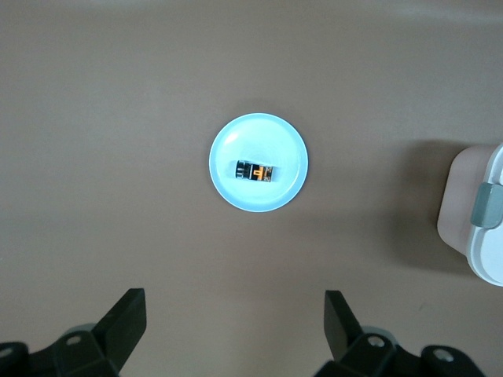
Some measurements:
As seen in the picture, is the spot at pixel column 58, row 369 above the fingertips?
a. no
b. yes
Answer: a.
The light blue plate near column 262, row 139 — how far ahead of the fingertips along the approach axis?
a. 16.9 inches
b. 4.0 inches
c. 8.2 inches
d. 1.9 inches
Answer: a.
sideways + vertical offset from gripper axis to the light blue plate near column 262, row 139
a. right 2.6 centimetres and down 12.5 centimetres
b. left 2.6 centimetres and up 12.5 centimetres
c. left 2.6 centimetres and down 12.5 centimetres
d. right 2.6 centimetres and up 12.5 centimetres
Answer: d.
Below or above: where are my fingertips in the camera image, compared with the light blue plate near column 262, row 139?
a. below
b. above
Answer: a.
